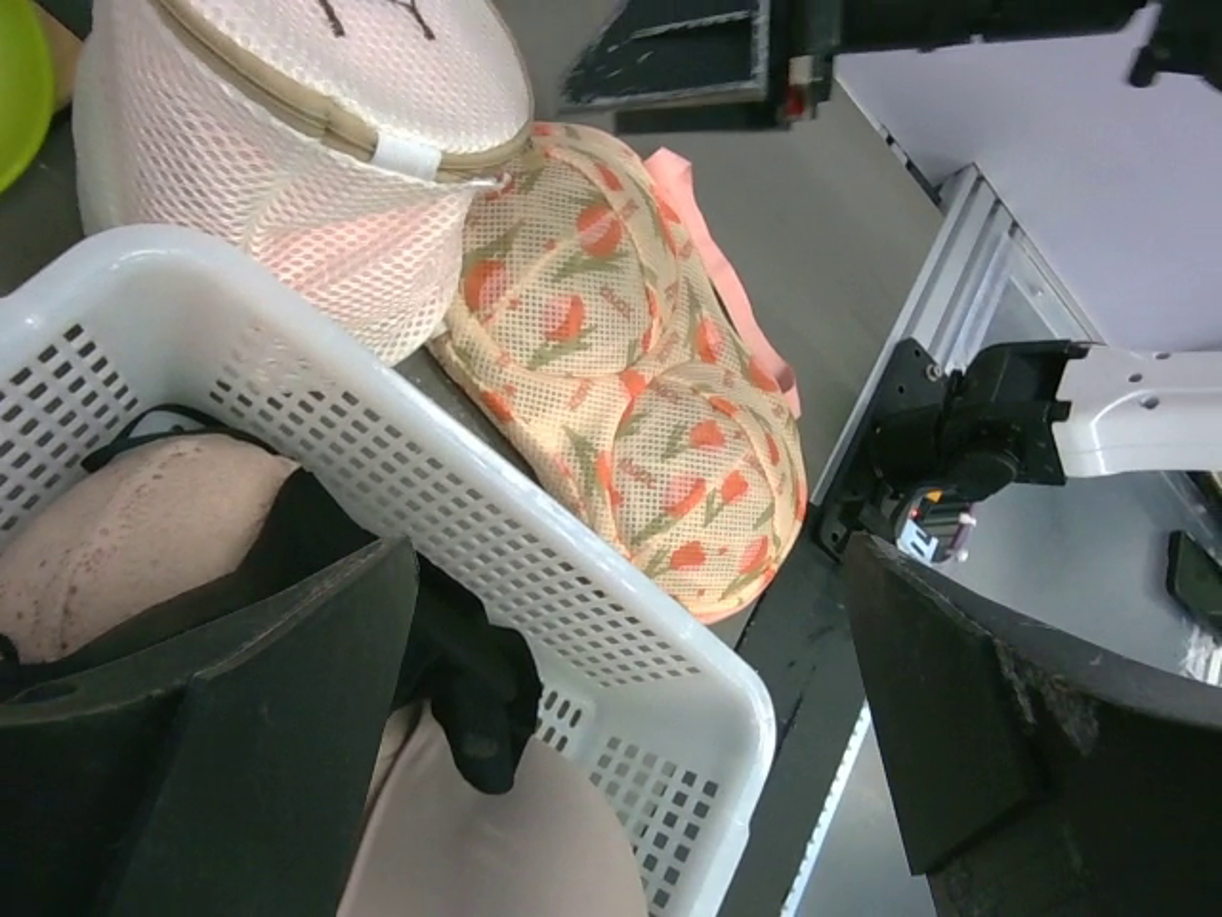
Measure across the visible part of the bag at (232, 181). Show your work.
Real span ~ 16.7 cm
Edges: (79, 181), (499, 181)
Span in the image = 499 - 79 = 420 px
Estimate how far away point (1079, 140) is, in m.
0.623
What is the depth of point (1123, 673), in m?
0.079
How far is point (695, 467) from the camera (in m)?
0.424
